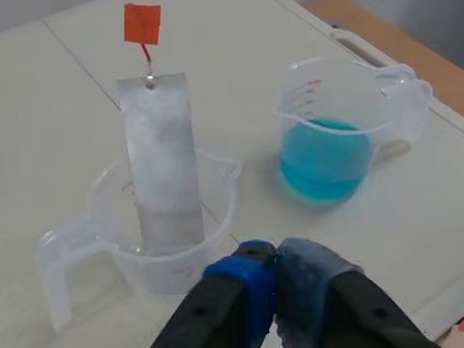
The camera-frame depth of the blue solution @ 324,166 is 14.7 inches.
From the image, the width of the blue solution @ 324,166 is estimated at 2.8 inches.
